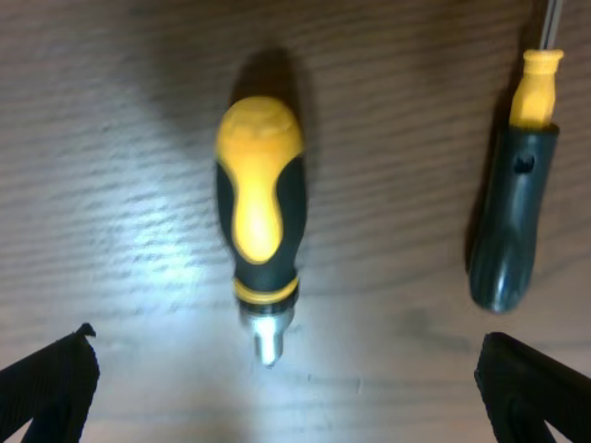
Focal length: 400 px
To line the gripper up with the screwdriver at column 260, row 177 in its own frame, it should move 0.3 inches left and 1.4 inches up.
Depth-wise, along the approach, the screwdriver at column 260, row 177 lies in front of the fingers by 1.4 inches.
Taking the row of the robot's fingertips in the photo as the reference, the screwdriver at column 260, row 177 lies above it.
